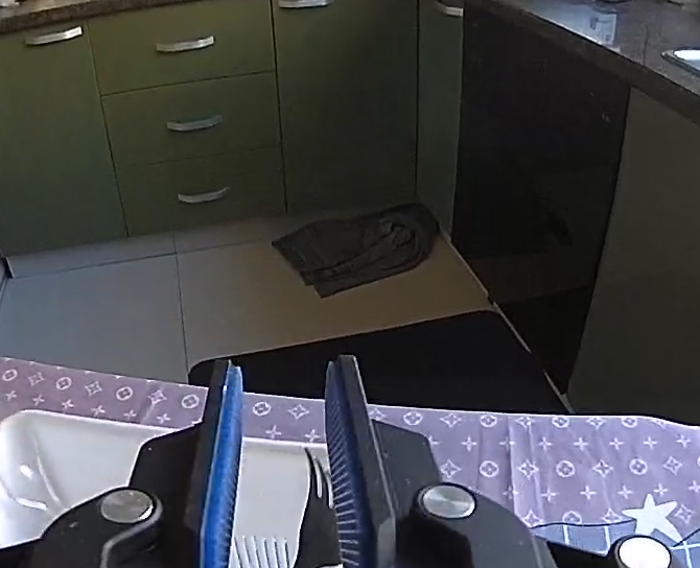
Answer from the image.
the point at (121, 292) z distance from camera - 6 feet
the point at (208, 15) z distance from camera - 5 feet
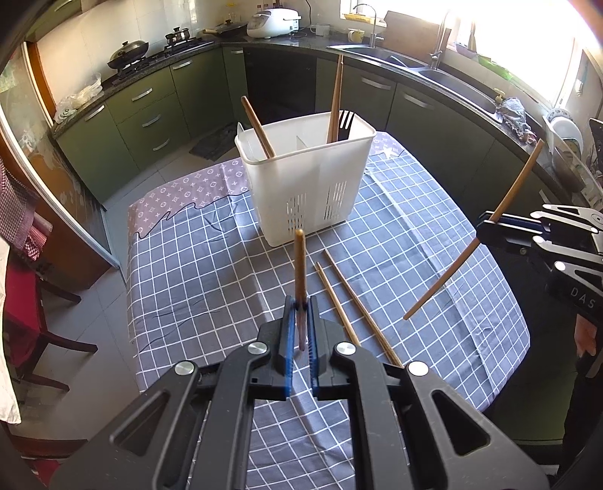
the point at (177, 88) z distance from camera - 4 feet
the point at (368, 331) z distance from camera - 1 foot
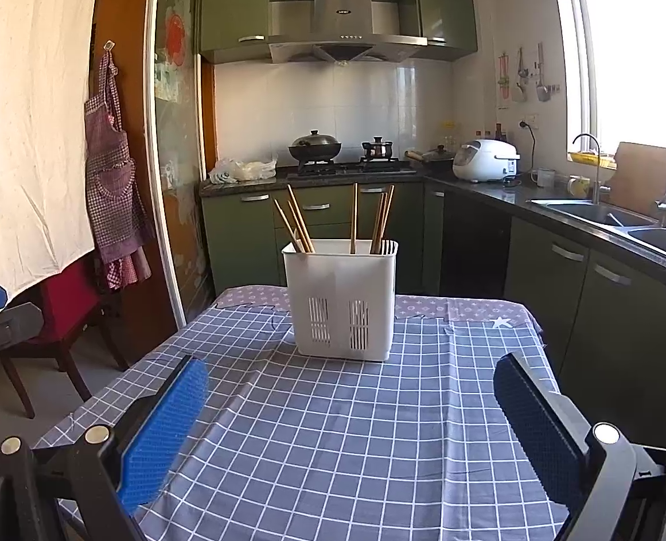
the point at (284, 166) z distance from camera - 8 feet
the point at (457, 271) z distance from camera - 5 feet
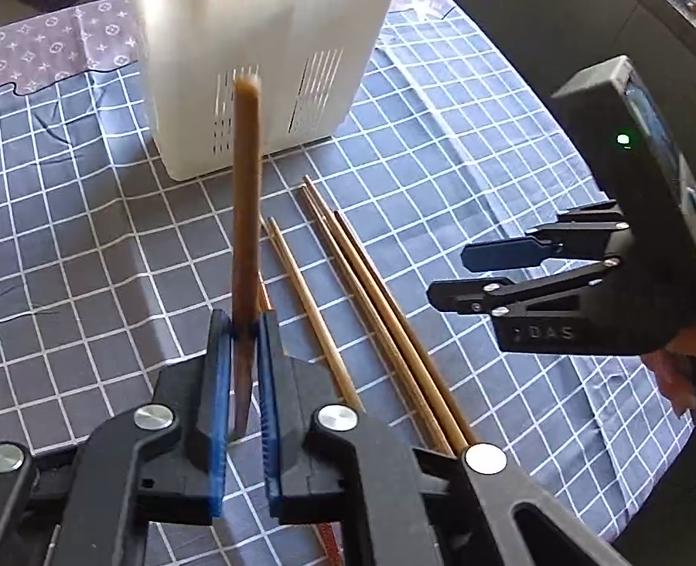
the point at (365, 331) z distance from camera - 1 foot
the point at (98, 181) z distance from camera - 1 foot
